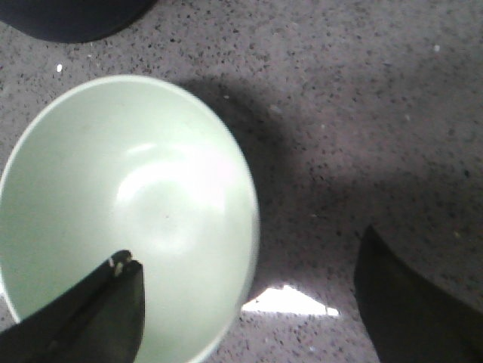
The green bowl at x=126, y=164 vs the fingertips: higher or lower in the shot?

higher

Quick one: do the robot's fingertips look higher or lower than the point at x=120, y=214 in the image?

lower

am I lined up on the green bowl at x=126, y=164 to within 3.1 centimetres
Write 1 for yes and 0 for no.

0

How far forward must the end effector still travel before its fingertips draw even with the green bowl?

11.0 centimetres

